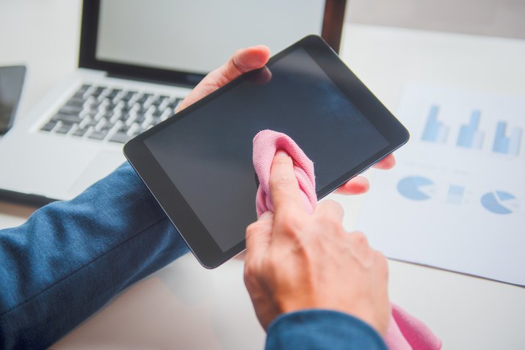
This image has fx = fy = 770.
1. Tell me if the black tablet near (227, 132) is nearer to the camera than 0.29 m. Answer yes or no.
no
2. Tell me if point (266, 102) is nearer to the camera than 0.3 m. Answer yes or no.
no
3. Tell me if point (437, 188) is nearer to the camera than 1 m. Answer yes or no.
yes
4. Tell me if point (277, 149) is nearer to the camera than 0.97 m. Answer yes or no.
yes
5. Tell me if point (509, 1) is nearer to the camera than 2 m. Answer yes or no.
yes
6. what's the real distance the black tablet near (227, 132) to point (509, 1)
39.6 cm or so.
